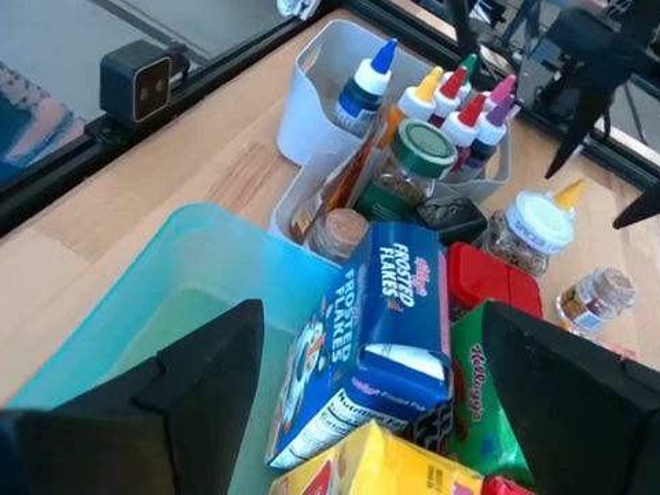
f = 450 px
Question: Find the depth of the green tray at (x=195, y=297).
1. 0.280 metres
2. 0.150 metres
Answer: 1. 0.280 metres

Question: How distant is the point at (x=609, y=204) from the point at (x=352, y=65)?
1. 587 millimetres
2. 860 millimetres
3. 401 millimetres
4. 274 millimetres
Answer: 3. 401 millimetres

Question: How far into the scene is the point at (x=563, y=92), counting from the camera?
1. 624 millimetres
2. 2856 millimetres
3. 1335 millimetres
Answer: 1. 624 millimetres

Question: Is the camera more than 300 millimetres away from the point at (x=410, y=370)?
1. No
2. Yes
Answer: 1. No

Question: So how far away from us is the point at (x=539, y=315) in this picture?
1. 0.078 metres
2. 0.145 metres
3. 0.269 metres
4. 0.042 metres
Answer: 3. 0.269 metres

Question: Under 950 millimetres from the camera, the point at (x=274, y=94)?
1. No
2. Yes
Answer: 2. Yes

